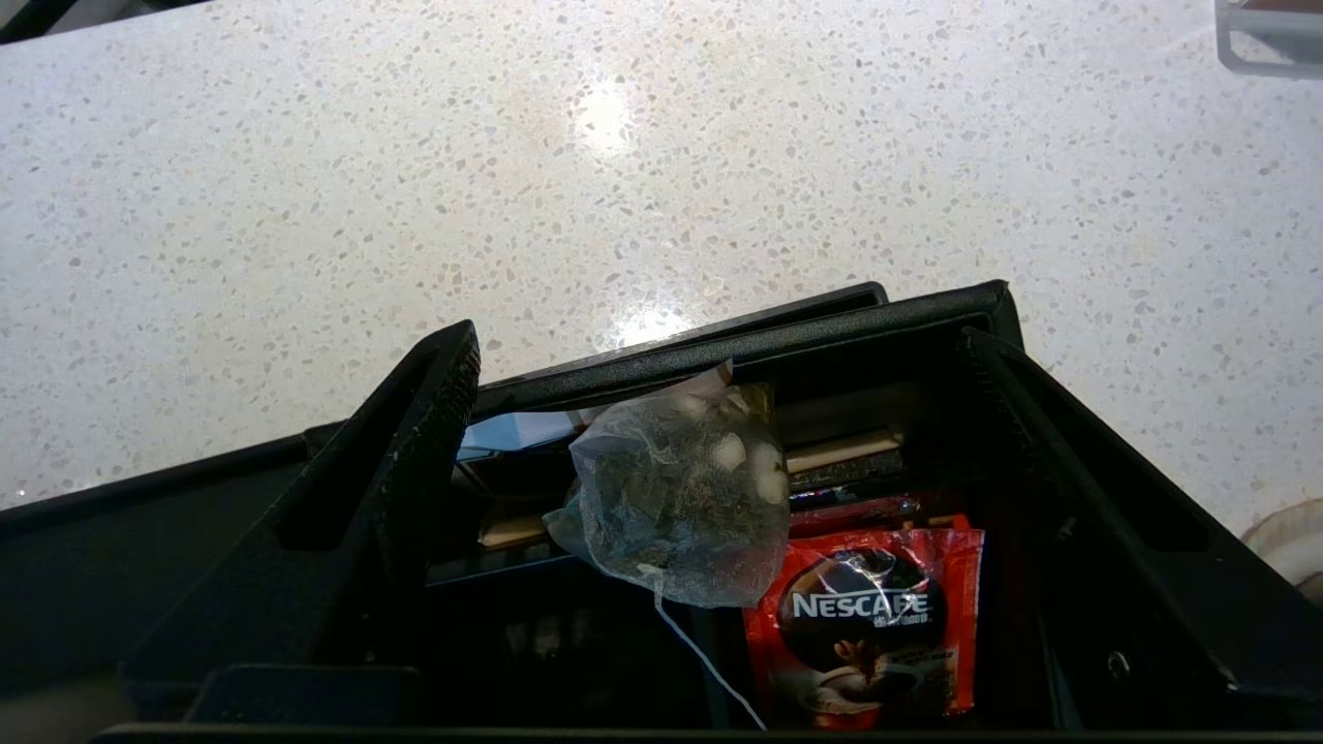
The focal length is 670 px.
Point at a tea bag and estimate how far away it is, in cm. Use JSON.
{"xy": [676, 513], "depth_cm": 13.2}
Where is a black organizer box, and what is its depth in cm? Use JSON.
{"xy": [931, 321], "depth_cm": 14.6}
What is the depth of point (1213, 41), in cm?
26.7
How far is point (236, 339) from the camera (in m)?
0.253
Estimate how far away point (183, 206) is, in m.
0.262
